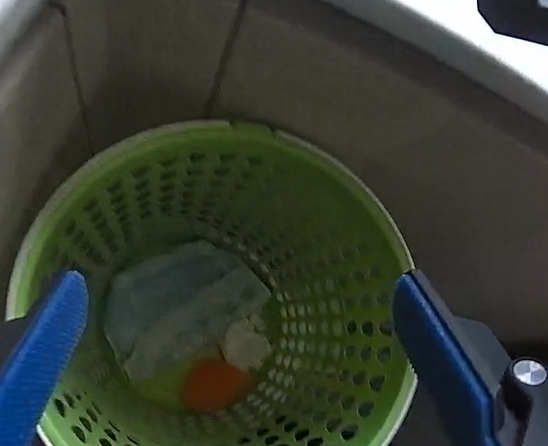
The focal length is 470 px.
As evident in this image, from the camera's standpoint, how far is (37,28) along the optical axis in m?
0.18

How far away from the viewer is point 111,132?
370mm

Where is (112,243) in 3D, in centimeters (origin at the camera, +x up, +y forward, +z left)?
(-2.1, 40.8, 14.4)

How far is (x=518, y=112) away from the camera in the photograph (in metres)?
0.22

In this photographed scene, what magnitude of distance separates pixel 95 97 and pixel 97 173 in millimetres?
66

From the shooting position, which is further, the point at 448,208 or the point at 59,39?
the point at 448,208

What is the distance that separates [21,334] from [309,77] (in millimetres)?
207

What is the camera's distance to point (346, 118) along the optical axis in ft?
0.90

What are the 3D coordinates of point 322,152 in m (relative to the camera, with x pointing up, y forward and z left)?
(0.047, 0.313, -0.032)

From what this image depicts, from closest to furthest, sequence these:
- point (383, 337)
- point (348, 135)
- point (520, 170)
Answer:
point (520, 170)
point (348, 135)
point (383, 337)

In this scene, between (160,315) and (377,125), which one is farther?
(160,315)

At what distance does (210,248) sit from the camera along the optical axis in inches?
20.36

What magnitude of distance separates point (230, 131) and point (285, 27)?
3.81 inches

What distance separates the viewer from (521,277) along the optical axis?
1.326 ft

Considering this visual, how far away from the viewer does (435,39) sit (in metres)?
0.18

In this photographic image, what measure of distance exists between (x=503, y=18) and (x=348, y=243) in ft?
0.86

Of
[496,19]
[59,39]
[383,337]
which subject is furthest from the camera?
[383,337]

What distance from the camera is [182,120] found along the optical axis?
0.34 m

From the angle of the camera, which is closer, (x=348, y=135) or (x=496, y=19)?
(x=496, y=19)

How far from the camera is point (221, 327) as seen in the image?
510mm

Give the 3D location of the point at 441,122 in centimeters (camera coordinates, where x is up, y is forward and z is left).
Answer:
(5.3, 24.6, -9.3)

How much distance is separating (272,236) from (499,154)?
0.788 ft

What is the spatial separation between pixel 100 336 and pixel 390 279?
12.24 inches
